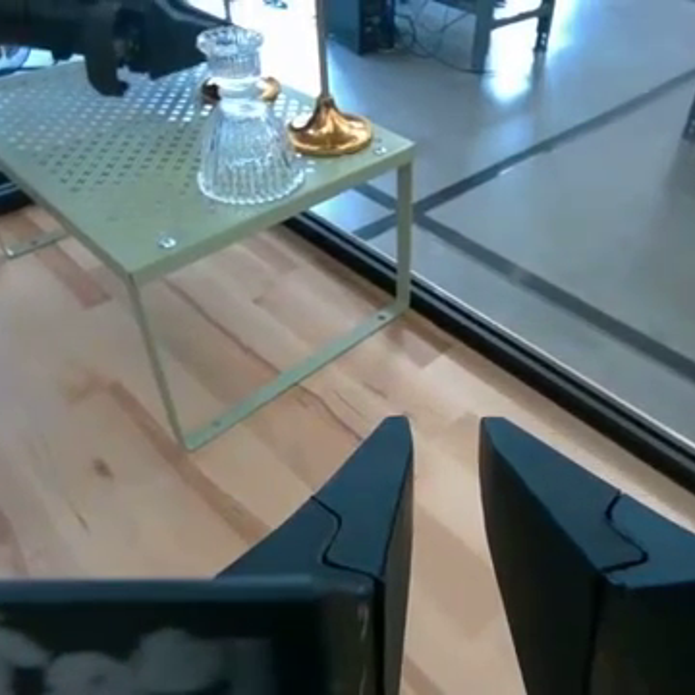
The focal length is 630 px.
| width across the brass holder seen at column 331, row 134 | 4.8 centimeters |
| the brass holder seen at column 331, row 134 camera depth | 44.8 centimeters |
